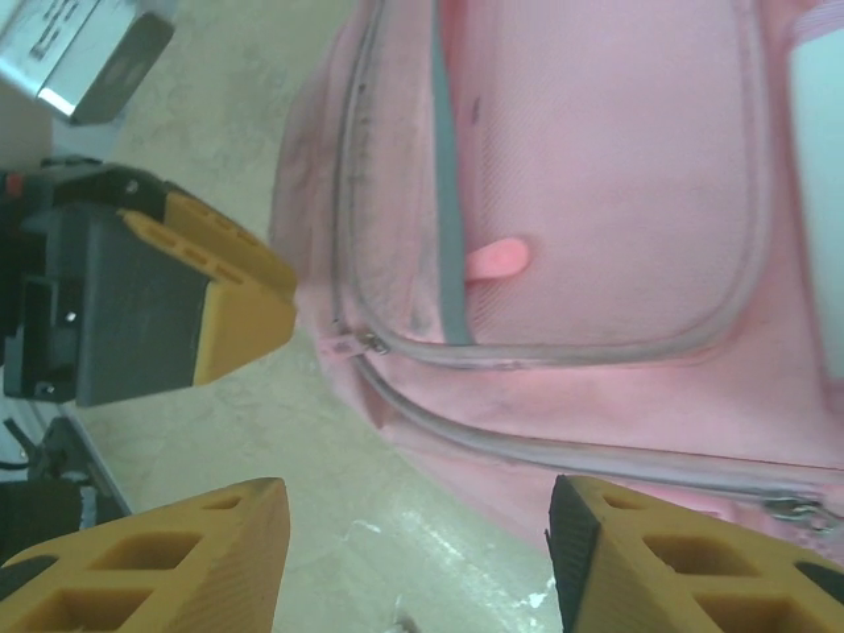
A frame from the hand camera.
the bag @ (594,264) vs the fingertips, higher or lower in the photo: higher
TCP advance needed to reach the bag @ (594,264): 94 millimeters
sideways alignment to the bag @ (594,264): 56 millimeters right
